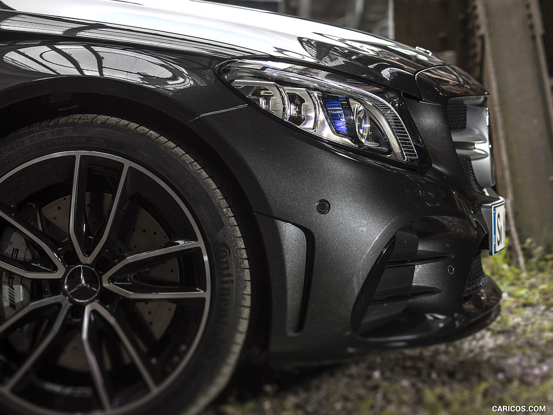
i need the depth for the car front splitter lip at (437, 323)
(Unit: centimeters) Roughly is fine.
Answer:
136 cm
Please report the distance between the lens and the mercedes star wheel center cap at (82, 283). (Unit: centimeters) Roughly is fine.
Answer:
133 cm
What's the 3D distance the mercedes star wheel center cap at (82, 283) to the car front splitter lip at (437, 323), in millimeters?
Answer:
715 mm
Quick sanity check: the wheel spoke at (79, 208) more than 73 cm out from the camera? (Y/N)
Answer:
Y
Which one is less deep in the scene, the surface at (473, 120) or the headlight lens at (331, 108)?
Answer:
the headlight lens at (331, 108)
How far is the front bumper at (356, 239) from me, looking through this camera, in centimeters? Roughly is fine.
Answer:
129 cm
